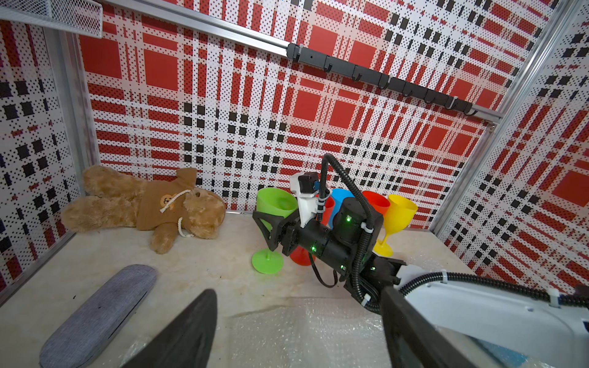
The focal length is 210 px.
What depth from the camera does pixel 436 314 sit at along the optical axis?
277 mm

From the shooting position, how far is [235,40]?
462 millimetres

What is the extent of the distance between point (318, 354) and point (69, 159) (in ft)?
2.224

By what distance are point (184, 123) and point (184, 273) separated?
35.3cm

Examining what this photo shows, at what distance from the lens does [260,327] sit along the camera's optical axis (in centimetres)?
38.1

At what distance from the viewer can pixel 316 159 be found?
0.686m

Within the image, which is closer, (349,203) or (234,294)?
(349,203)

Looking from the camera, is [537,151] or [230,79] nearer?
[230,79]

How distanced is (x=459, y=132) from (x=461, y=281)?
2.100ft

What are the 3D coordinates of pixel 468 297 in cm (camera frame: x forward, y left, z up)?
(25.5, -21.1, -13.4)

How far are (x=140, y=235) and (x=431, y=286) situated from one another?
1.956 ft

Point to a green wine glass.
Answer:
(276, 203)

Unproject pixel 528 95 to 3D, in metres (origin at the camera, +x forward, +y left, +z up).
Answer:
(0.660, -0.741, 0.259)

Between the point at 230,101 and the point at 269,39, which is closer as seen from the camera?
the point at 269,39

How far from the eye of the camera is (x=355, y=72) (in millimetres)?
526

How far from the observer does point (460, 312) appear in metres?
0.260

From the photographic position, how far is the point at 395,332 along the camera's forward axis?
0.269ft

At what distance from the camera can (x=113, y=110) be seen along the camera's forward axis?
1.649 ft
